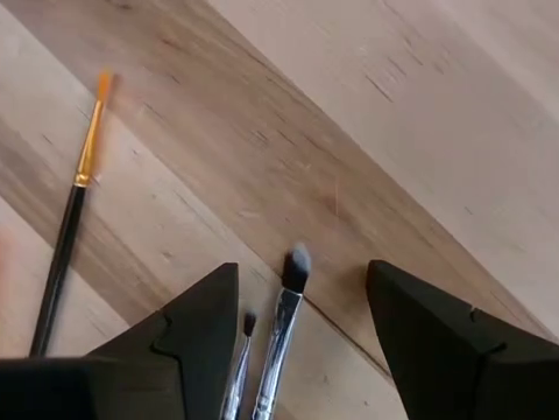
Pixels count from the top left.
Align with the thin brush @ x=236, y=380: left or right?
left
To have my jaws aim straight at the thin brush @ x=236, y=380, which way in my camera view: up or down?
down
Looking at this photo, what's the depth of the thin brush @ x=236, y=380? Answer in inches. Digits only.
4.4
